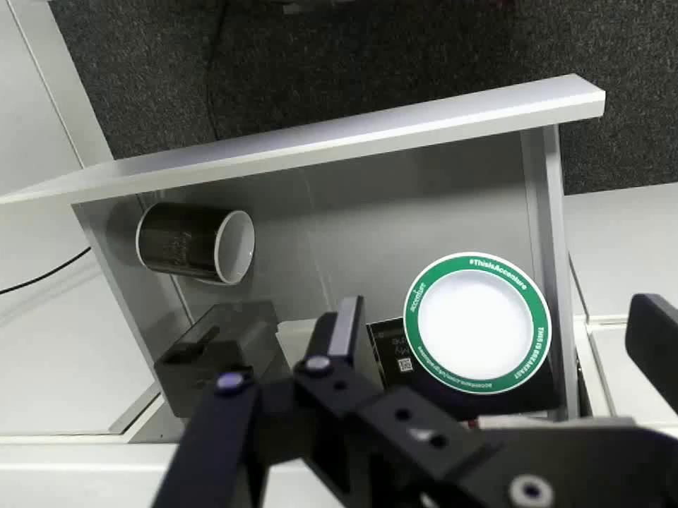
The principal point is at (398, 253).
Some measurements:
**Question:** Identify the dark mug and give its position relative to the camera as x, y, z in cm, using the axes x right, y up, z forward.
**Answer:** (-22.5, 1.1, 53.0)

